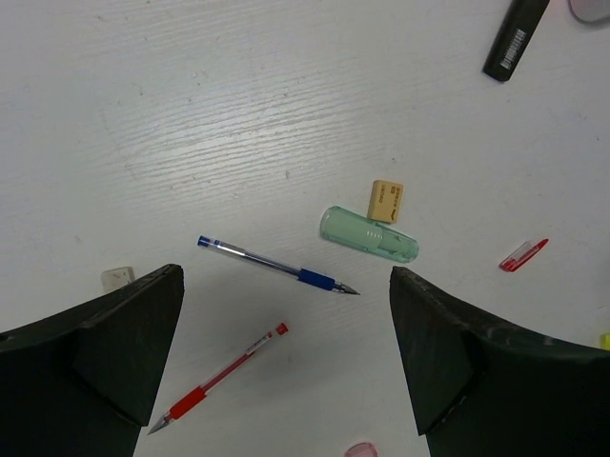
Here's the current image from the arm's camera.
The lateral correction needed for the blue pen @ <308, 276> is to the right.
The left-right offset of the red pen @ <197, 394> with respect to the end effector is 0.075 meters left.
From the end effector fingertips to the tan eraser @ <386, 197> it is 0.176 meters.
The axial distance from the jaws to the red pen @ <197, 394> is 0.006 meters.
Depth-wise, along the approach, the blue pen @ <308, 276> lies in front of the fingers by 0.082 meters.
